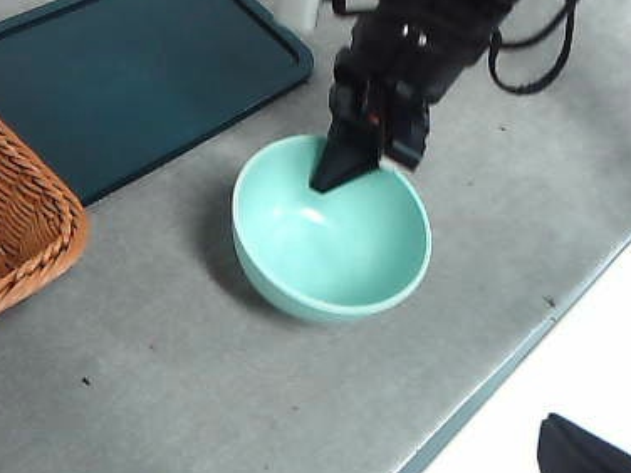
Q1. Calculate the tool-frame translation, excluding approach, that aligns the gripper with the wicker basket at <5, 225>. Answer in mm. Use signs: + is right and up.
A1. (-150, -69)

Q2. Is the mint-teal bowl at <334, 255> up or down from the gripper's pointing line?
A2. down

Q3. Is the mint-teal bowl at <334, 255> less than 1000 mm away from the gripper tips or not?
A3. yes

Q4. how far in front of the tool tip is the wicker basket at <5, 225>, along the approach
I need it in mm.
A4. 320

